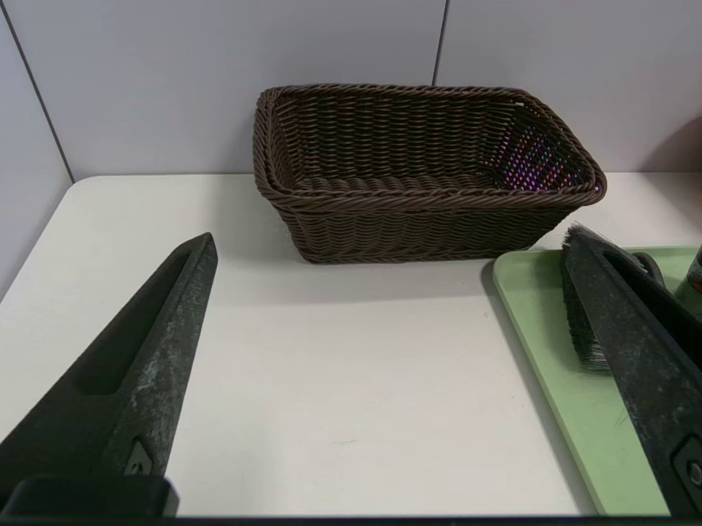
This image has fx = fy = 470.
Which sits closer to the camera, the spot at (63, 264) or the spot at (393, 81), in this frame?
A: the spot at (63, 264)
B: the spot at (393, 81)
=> A: the spot at (63, 264)
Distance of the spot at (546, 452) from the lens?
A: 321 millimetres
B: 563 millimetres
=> A: 321 millimetres
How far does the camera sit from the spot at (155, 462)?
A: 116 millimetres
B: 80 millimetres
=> B: 80 millimetres
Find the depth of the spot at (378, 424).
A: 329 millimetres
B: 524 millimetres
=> A: 329 millimetres
